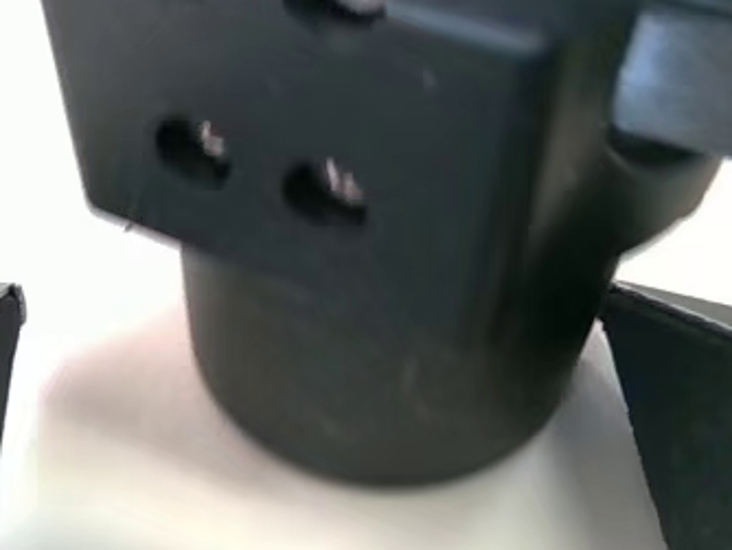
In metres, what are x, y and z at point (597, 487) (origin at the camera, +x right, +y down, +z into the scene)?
(0.026, 0.024, 0.102)

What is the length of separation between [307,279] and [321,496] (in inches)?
1.68

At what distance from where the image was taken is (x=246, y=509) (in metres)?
0.10

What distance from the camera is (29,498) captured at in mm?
94

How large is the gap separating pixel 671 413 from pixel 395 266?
42mm

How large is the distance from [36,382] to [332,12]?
7.1 centimetres

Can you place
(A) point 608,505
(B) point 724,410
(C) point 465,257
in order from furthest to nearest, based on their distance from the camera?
(A) point 608,505, (B) point 724,410, (C) point 465,257

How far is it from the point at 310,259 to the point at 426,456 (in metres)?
0.04

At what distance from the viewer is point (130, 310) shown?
11.0 cm

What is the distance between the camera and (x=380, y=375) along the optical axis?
0.269 feet

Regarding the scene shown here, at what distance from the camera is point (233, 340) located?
0.09 meters

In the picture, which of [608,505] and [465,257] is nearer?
[465,257]

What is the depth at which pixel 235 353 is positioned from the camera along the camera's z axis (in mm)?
88

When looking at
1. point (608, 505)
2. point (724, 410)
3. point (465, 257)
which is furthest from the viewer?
point (608, 505)

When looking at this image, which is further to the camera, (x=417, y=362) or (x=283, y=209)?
(x=417, y=362)

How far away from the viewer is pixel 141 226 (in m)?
0.07

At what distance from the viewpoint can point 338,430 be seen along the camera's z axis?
89 millimetres

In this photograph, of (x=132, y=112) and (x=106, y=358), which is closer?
(x=132, y=112)

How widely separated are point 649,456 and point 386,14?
0.192ft

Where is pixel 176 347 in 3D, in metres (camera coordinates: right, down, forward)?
(-0.024, 0.009, 0.108)

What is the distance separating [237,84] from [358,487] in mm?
57

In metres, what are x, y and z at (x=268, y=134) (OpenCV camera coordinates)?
(-0.006, -0.009, 0.056)

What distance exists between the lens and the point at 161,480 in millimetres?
97
